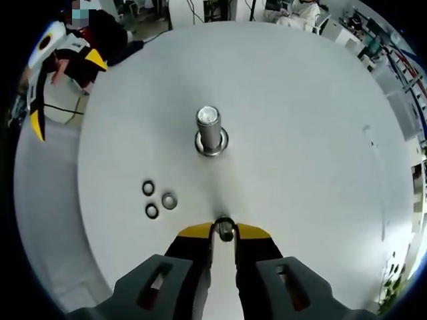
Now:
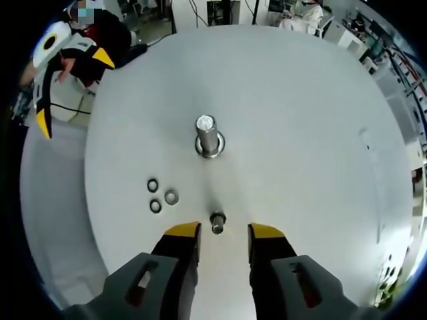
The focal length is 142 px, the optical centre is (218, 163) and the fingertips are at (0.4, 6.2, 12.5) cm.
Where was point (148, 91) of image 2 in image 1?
[143, 87]
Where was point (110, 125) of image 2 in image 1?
[104, 124]
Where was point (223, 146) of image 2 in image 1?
[226, 143]
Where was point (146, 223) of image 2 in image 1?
[142, 229]
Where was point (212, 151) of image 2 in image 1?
[215, 148]
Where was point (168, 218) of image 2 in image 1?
[166, 224]
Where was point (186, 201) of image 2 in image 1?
[186, 204]
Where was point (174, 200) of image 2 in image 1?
[173, 204]
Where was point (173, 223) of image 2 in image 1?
[177, 227]
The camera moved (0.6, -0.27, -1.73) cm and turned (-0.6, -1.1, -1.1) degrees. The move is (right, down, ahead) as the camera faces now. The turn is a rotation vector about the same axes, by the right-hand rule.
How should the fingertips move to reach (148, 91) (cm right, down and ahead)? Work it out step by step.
Match in image 1: (143, 87)
Lens distortion: too large to triangulate
Depth by eye: about 21.3 cm
Right of the camera: about -12.8 cm
Down from the camera: about -13.2 cm
Offset = (right, down, depth) - fingertips = (-12.8, -13.2, 21.3) - (0.4, 6.2, 12.5) = (-13.2, -19.4, 8.8) cm
If I closed now, would that point be between the fingertips? no
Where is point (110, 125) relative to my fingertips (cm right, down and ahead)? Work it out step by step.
Match in image 1: (104, 124)
Lens distortion: too large to triangulate
Depth by eye: about 20.0 cm
Right of the camera: about -20.0 cm
Down from the camera: about -7.2 cm
Offset = (right, down, depth) - fingertips = (-20.0, -7.2, 20.0) - (0.4, 6.2, 12.5) = (-20.4, -13.4, 7.5) cm
If I closed now, would that point be between the fingertips? no
